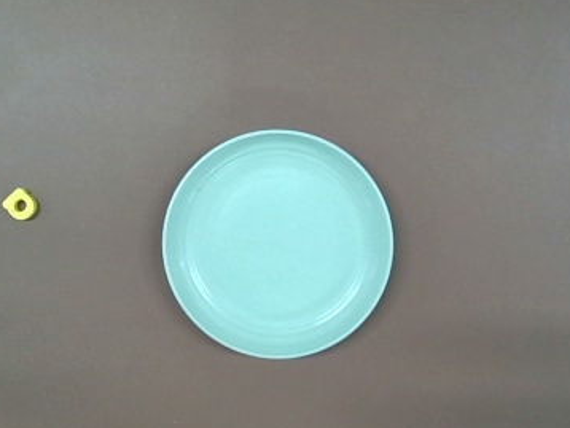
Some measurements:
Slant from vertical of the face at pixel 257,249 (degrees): 89
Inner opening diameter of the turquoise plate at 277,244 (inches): 7.4
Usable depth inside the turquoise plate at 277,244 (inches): 0.9
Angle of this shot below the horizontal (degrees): 86
